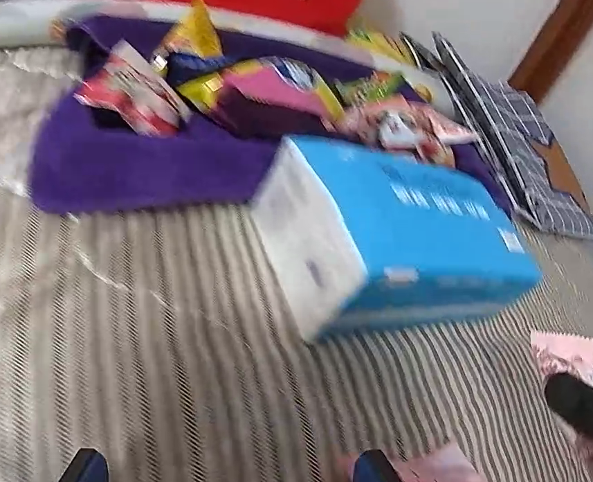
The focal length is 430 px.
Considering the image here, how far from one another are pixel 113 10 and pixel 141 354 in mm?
313

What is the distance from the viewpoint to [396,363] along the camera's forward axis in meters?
0.208

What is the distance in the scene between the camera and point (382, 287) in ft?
0.560

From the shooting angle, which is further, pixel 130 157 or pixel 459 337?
pixel 459 337

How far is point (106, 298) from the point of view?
0.554 ft

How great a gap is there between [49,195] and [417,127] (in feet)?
0.794

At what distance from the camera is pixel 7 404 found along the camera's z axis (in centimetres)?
12.0

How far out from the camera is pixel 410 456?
6.89 inches

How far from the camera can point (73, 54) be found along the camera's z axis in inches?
12.50

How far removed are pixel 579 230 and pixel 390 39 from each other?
0.366m

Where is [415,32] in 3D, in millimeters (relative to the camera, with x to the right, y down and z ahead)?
(205, -356, 635)

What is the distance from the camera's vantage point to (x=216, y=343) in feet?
0.574

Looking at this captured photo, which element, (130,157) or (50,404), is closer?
(50,404)

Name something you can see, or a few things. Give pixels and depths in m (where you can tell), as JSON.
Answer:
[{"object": "purple towel", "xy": [133, 170], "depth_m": 0.198}, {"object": "pink packet", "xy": [564, 354], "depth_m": 0.168}, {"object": "checked blue cloth", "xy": [514, 143]}]

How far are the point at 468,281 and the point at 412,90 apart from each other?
1.067ft

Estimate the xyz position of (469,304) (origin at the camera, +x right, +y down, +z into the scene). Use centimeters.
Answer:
(10.0, 3.1, 22.9)

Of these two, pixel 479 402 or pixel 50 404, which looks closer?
pixel 50 404

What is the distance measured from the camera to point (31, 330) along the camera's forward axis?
0.145 metres
